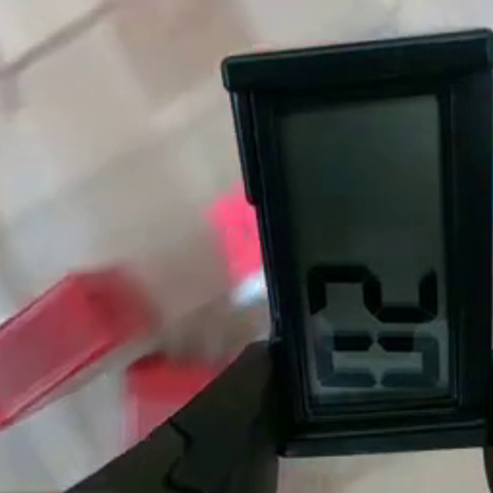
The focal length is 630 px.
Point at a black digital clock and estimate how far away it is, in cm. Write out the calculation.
Location: (366, 112)
Edges: (357, 45), (400, 447)
Apparent size = √((400 − 357)² + (447 − 45)²) = 404 px
True size ≈ 6.1 cm
Depth = focal length × true size / apparent size = 630 × 6.1 / 404 = 9.5 cm
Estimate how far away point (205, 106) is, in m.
0.234
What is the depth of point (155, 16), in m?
0.233
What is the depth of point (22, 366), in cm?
19.6
